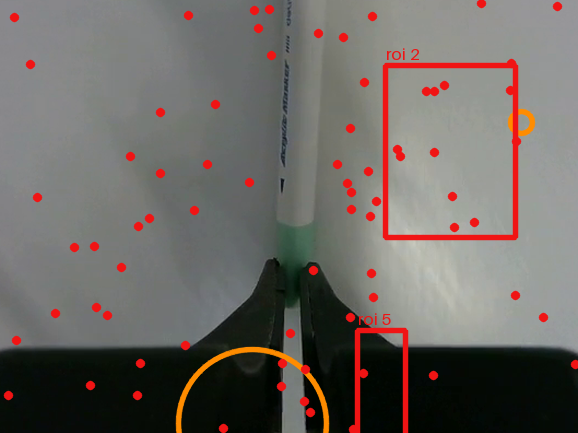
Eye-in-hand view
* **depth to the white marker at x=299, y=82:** 0.130 m
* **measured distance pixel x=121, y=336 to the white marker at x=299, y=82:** 0.116 m
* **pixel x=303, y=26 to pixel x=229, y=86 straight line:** 0.032 m
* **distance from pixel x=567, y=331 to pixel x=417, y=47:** 0.117 m
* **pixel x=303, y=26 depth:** 0.127 m
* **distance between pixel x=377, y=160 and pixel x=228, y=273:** 0.067 m
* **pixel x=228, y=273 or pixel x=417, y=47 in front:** pixel x=417, y=47
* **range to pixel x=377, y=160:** 0.146 m
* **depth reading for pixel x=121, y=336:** 0.168 m
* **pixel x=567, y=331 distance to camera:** 0.155 m
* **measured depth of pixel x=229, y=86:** 0.144 m
